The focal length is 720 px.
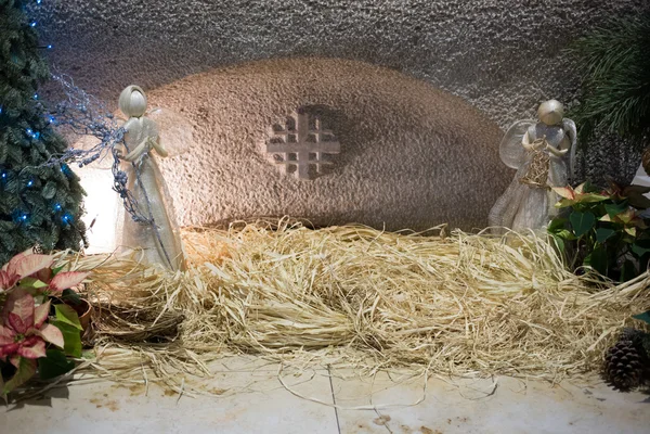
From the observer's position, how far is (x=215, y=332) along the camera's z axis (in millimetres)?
1420

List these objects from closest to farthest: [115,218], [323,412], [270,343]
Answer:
[323,412], [270,343], [115,218]

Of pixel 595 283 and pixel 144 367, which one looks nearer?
pixel 144 367

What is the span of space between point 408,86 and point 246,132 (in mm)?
442

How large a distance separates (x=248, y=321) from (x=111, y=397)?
31 centimetres

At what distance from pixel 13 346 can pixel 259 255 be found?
25.9 inches

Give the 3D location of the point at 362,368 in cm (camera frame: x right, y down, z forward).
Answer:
(7, 28, 131)

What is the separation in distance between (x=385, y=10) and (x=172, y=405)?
1.01 meters

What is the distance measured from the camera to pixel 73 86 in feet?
5.12

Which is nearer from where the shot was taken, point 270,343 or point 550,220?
point 270,343

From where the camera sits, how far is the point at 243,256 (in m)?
1.69

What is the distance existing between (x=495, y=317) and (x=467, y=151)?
61cm

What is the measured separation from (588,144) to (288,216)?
31.3 inches

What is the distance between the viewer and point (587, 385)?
125 centimetres

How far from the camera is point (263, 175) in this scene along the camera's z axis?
1.93 meters

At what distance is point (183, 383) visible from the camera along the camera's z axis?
49.4 inches

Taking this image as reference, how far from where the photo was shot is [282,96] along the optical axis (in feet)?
6.07

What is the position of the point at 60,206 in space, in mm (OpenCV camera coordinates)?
(-559, -22, 1515)

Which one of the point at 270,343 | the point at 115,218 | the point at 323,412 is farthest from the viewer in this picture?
the point at 115,218

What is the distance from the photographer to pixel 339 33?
168 cm

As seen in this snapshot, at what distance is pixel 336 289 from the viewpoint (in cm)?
152

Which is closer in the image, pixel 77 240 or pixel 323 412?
pixel 323 412

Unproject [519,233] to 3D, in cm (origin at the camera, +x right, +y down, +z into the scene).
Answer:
(46, 4, 171)
